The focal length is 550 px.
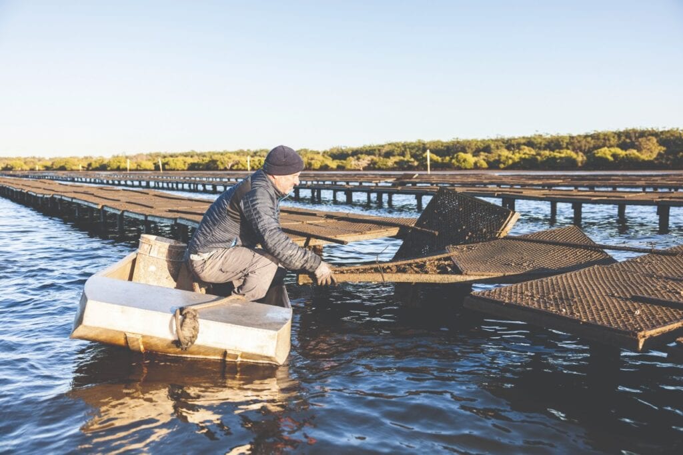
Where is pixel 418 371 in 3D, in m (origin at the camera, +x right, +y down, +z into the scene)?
(0.68, 1.27, 4.91)

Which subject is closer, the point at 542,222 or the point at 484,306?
the point at 484,306

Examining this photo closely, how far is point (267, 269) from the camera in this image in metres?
5.18

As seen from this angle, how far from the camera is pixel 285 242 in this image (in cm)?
478

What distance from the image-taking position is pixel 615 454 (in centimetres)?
346

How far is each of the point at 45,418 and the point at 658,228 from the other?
1624cm

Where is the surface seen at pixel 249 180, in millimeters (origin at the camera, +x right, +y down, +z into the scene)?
(-812, -419, 4914)

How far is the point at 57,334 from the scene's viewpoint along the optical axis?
604 cm

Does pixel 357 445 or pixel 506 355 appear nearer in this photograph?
pixel 357 445

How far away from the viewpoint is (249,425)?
3840mm

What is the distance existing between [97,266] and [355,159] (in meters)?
63.1

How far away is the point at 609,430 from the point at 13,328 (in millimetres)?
6104

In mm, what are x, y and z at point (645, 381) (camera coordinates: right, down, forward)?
(2579, 1308, 4711)

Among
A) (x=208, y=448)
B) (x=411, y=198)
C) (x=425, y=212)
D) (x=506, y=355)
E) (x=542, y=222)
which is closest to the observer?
(x=208, y=448)

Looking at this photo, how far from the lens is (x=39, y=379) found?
4734mm

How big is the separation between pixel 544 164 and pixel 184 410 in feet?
148

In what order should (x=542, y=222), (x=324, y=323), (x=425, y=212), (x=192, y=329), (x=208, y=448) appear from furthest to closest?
(x=542, y=222), (x=425, y=212), (x=324, y=323), (x=192, y=329), (x=208, y=448)

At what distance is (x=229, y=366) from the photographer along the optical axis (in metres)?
4.71

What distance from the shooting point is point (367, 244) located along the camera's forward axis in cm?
1366

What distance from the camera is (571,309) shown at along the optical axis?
14.3 feet

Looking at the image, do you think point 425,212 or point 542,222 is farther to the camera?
point 542,222

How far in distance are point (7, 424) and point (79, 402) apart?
473 mm

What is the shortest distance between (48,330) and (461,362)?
4.51m
